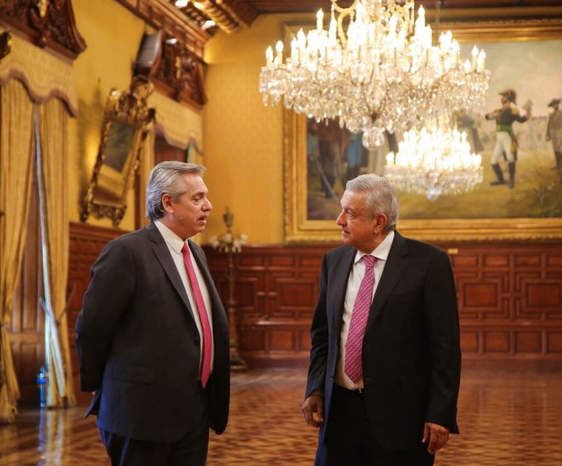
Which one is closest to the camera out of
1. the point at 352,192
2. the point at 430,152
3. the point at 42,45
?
the point at 352,192

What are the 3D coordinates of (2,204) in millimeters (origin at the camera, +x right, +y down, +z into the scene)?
(-2503, -259, 8852)

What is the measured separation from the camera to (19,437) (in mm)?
7949

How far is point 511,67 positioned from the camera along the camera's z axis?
14.9 m

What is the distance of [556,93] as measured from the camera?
14883mm

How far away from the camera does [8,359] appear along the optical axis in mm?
8859

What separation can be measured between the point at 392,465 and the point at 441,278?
0.69 meters

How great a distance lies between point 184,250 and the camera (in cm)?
361

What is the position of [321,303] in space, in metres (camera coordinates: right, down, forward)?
(0.16, 0.28, 3.83)

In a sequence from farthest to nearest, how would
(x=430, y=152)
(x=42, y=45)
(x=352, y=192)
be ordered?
(x=430, y=152) → (x=42, y=45) → (x=352, y=192)

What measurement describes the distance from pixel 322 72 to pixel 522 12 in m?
6.36

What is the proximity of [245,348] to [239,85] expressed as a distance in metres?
4.10

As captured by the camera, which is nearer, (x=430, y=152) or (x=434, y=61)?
(x=434, y=61)

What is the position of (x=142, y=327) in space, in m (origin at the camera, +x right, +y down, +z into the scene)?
(-0.48, 0.33, 3.41)

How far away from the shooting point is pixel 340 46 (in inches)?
384

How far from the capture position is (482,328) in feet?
48.8

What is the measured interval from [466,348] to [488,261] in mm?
1360

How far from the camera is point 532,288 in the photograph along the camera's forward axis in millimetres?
14781

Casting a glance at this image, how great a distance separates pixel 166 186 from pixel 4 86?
5849mm

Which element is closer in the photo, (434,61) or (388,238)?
(388,238)

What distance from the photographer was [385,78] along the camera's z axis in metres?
9.65

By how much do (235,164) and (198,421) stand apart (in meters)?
12.1

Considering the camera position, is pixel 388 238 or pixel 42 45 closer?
pixel 388 238
